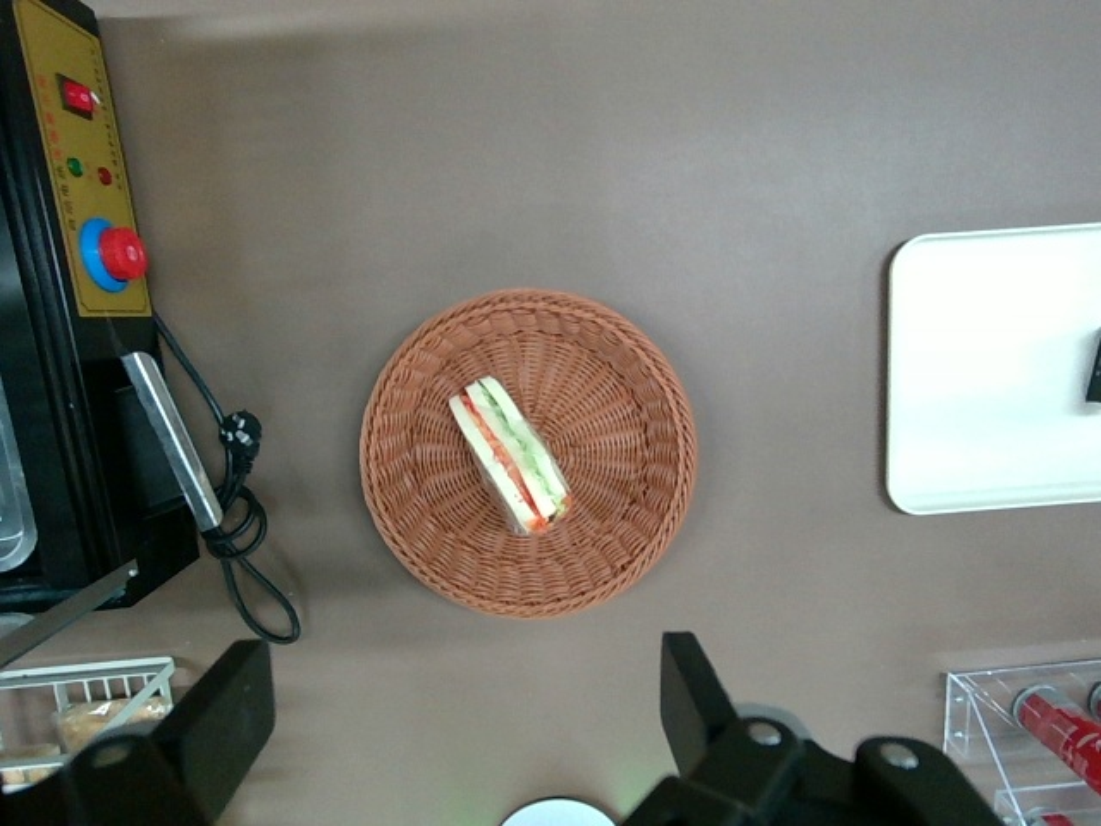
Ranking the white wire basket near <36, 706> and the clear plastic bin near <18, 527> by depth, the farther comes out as the white wire basket.
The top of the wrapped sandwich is 12 cm above the tabletop.
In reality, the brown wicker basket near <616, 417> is 29 cm wide.
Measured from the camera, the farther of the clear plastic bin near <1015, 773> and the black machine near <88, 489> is the clear plastic bin.
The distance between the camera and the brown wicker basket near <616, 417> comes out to 62 cm.
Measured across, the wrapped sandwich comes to 6 cm.
